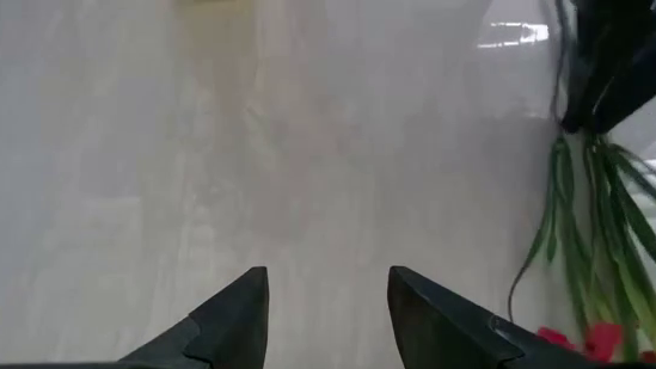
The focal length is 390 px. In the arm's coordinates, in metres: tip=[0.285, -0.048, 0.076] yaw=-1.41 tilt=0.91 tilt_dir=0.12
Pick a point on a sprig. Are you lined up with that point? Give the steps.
Sprig: at (604, 239)
Going straight down, the gripper lands at: (307, 352)
Offset right in the image ≈ 0.163 m
Offset up in the image ≈ 0.059 m
Image right, in the arm's axes = (cos(yaw), sin(yaw)) = (cos(-1.41), sin(-1.41)) = (0.160, -0.987)
Image up, in the arm's axes = (-sin(yaw), cos(yaw)) = (0.987, 0.160)
Move = offset right · image right + offset up · image up = 0.163 · (0.160, -0.987) + 0.059 · (0.987, 0.160) = (0.084, -0.151) m
Goal = tip + move = (0.285, -0.048) + (0.084, -0.151) = (0.369, -0.199) m
Distance to move = √(0.084² + (-0.151)²) = 0.173 m
Lined up (within 0.02 m)? 0.173 ≥ 0.02, so no
